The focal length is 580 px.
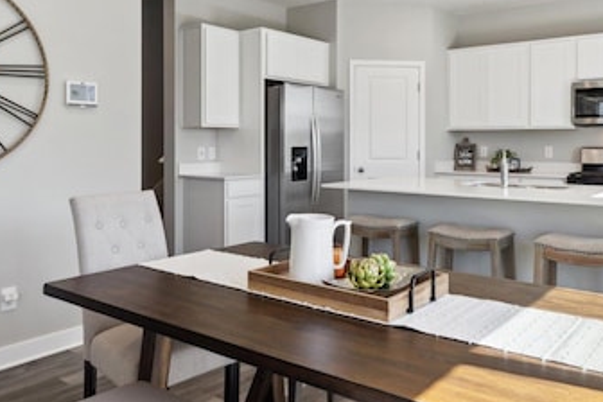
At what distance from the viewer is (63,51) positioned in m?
3.20

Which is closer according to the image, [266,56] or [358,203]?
[358,203]

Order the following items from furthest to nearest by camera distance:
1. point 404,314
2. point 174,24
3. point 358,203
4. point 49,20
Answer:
point 174,24 → point 358,203 → point 49,20 → point 404,314

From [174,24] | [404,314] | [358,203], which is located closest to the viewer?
[404,314]

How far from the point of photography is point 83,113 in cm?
333

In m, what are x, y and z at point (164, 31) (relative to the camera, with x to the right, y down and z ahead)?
(-1.27, -1.58, 5.28)

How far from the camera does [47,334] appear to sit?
10.8ft

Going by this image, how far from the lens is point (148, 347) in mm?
1954

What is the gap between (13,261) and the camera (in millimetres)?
3109

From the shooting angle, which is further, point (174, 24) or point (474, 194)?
point (174, 24)

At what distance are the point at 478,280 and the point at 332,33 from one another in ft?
14.2

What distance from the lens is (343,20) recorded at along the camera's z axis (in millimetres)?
5692

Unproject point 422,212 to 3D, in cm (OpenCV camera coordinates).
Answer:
(81, 7, 383)

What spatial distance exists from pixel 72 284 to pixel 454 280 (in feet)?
3.94

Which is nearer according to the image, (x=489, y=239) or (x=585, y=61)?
(x=489, y=239)

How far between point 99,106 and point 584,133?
447 centimetres

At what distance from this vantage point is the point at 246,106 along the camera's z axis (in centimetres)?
521

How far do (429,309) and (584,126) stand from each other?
4.49 meters

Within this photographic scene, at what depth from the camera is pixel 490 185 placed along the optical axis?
393cm

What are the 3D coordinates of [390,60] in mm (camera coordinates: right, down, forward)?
(923, -1465, 5830)

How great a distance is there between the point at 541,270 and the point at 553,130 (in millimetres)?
3008

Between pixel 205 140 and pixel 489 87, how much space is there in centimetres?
290

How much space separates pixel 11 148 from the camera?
9.89ft
